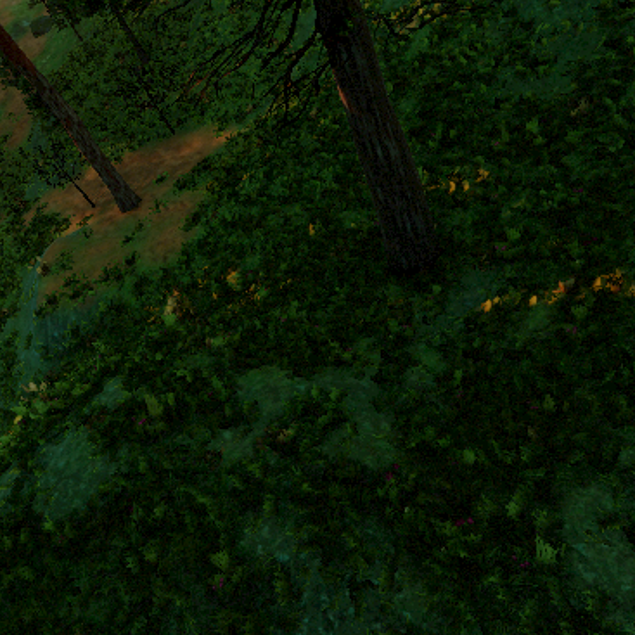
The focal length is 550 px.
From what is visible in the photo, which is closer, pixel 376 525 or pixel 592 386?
pixel 376 525

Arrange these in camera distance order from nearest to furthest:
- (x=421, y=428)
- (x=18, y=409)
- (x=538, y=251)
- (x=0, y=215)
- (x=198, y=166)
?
(x=421, y=428) → (x=538, y=251) → (x=18, y=409) → (x=198, y=166) → (x=0, y=215)

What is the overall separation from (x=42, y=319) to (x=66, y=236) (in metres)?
3.98

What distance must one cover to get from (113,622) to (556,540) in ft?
14.6

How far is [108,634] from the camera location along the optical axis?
569 centimetres

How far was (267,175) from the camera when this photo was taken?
16.0 m

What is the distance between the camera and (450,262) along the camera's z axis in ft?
36.4

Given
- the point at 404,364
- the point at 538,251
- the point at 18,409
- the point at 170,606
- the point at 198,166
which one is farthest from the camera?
the point at 198,166

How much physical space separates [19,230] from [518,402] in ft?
75.2

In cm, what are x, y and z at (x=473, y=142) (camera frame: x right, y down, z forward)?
(332, -392, 1267)

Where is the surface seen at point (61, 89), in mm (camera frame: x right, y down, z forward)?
(-14391, -12873, 28203)

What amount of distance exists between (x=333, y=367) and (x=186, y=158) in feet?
46.6

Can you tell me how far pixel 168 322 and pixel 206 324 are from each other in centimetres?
89

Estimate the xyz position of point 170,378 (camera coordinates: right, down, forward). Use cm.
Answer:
(-254, 100, 923)

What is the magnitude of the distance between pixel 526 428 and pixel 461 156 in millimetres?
7068

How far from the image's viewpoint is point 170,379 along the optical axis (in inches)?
361

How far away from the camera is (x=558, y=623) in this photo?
200 inches

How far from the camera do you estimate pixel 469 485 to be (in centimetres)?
669

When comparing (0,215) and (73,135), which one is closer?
(73,135)

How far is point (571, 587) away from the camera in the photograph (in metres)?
5.39

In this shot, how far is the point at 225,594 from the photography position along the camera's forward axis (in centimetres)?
573

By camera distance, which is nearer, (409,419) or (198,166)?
(409,419)

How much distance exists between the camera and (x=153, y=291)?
16030mm
